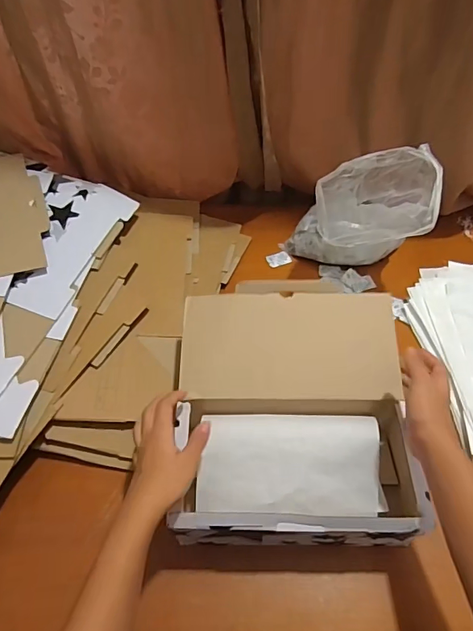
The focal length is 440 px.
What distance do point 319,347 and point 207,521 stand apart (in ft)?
0.845

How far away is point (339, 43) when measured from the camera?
64.3 centimetres

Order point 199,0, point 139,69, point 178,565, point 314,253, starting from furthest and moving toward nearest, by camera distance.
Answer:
1. point 314,253
2. point 139,69
3. point 199,0
4. point 178,565

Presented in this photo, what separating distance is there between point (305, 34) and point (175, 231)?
365 millimetres

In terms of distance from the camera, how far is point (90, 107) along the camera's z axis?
2.378ft

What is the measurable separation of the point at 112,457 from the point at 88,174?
55.5 centimetres

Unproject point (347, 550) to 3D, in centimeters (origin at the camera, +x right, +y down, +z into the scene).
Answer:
(13.4, 28.4, 53.6)

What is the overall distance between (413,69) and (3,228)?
0.654 m

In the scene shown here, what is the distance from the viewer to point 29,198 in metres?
0.731

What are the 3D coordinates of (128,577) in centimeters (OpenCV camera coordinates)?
(-9.2, 22.3, 37.7)

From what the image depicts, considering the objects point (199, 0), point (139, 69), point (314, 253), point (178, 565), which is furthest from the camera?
point (314, 253)

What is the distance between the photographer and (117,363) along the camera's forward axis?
64.8 cm

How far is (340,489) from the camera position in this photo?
0.522 m

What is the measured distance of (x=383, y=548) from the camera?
528mm

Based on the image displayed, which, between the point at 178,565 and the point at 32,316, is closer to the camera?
the point at 178,565

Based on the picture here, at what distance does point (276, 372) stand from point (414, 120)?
0.450 metres

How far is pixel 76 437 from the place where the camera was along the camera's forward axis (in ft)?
2.021

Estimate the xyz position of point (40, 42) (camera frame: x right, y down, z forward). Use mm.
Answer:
(-284, -395, 640)

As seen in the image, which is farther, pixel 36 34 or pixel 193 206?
pixel 193 206

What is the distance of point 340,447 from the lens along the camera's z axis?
53.1 centimetres

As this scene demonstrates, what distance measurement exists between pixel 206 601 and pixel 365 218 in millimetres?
548

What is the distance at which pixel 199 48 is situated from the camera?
0.647 m

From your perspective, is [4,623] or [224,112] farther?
[224,112]
